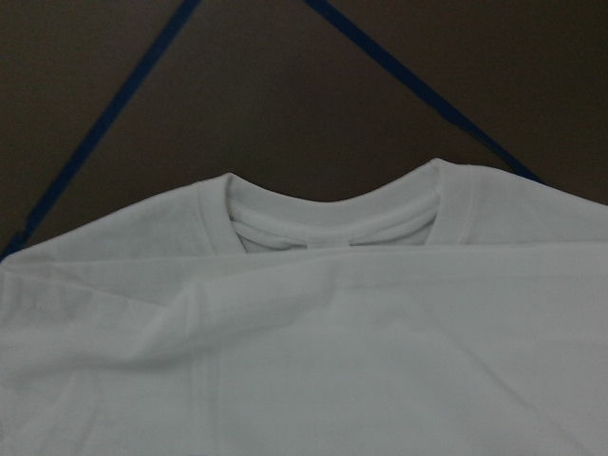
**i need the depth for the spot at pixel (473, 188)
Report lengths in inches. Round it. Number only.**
12

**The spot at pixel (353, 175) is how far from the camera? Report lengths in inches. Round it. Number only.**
12

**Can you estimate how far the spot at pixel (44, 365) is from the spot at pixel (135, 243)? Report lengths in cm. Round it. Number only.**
12

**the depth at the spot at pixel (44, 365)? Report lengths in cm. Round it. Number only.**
33

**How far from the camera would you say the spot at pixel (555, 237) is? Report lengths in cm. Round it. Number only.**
31

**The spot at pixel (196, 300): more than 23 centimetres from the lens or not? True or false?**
true

